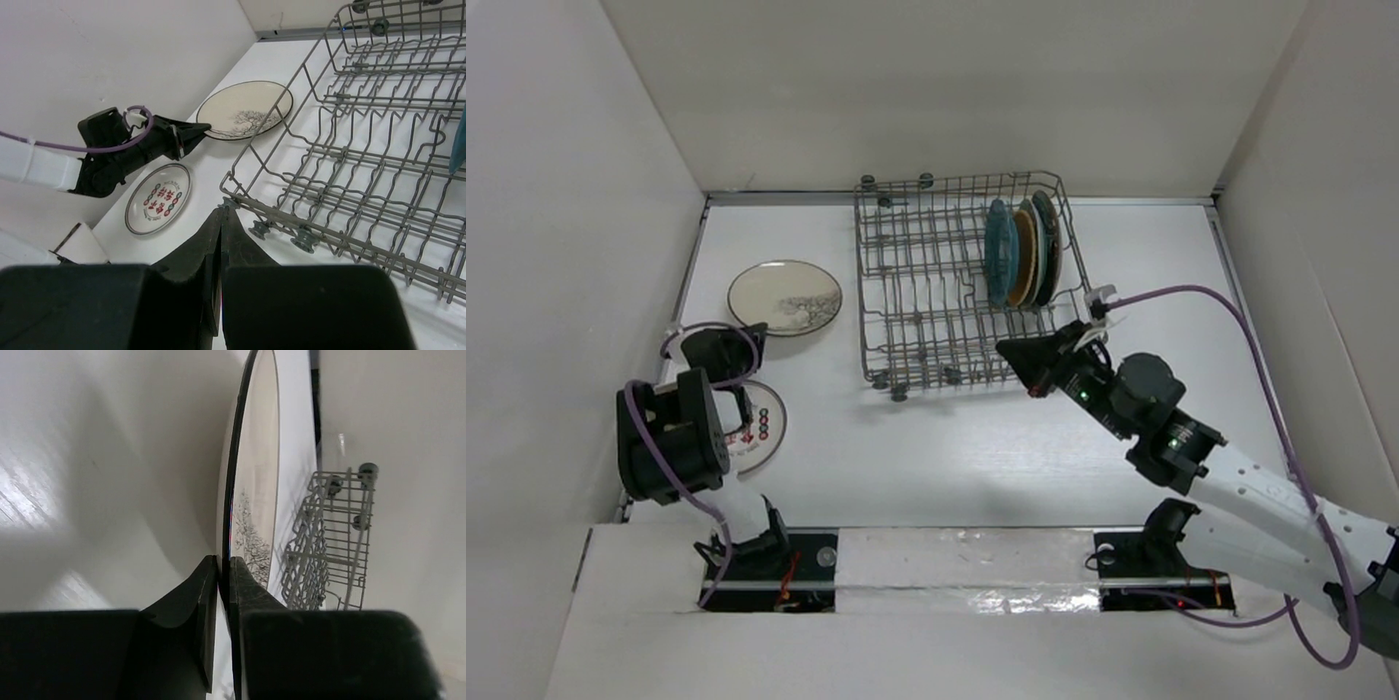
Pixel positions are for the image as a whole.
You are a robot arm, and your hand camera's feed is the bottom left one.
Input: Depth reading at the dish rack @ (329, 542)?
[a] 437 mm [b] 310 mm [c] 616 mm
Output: [c]
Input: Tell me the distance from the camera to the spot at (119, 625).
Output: 33 mm
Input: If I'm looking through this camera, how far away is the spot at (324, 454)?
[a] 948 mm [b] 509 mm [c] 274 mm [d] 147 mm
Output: [b]
